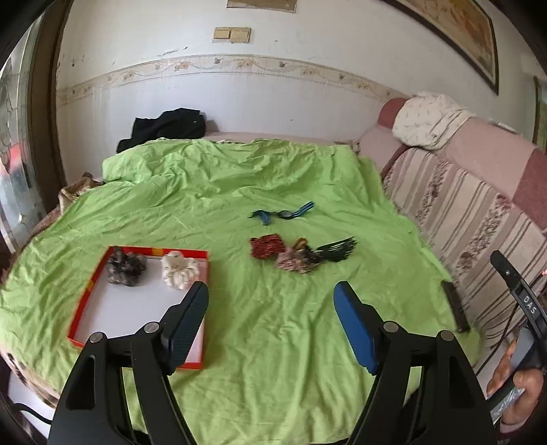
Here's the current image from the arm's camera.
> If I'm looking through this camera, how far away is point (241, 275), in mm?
446 mm.
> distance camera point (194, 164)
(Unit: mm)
676 mm.
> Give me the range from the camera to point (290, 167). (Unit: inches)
28.9 in.
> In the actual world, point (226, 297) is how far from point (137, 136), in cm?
77.4 cm.
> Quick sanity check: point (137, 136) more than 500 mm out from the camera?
Yes.
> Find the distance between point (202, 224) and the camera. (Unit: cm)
57.8 cm.
